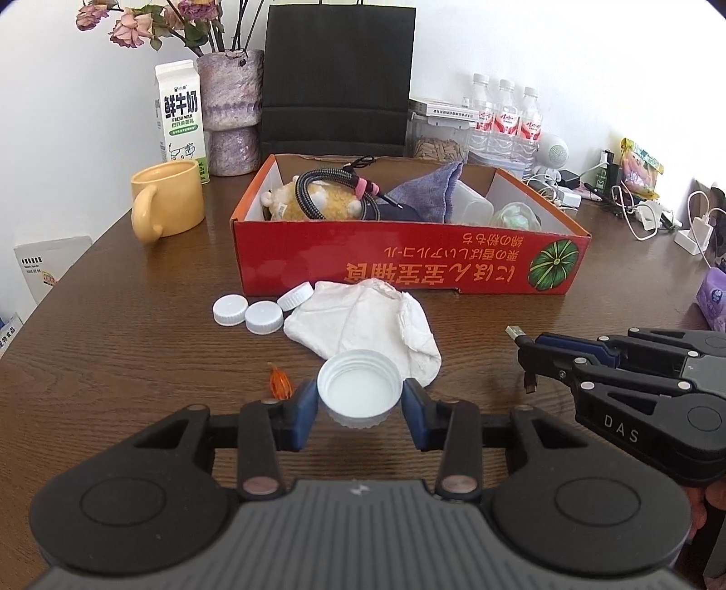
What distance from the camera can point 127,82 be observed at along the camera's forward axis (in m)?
0.495

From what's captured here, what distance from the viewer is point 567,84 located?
0.557 metres

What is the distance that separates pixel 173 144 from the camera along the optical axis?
0.456m

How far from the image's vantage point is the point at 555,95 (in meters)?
0.577

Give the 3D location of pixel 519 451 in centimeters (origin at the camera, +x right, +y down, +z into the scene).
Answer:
(4.1, 3.8, 7.5)

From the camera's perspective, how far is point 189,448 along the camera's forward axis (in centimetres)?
7.0

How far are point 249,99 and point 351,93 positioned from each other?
0.579 feet

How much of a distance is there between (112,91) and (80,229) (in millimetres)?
397

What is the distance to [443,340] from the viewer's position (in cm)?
25.1

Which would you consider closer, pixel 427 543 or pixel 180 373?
pixel 427 543

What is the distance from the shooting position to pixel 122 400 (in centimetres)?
18.2

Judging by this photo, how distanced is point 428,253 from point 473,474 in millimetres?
220

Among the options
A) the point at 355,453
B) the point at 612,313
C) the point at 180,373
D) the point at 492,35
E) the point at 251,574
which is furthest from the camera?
the point at 492,35

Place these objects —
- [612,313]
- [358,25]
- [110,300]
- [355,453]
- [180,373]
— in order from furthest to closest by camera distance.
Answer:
[358,25]
[612,313]
[110,300]
[180,373]
[355,453]

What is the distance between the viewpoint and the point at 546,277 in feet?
0.967

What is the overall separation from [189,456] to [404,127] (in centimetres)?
58.7

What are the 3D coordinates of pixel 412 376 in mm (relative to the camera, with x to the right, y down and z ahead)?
(33, 47, 212)

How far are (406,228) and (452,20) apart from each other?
0.589 meters

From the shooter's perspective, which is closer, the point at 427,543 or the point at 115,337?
the point at 427,543

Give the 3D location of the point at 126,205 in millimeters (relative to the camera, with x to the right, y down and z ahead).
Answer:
(-584, -243, 671)

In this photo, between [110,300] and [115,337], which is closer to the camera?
[115,337]

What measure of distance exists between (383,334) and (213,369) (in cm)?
11.9

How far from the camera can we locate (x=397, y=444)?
0.180m
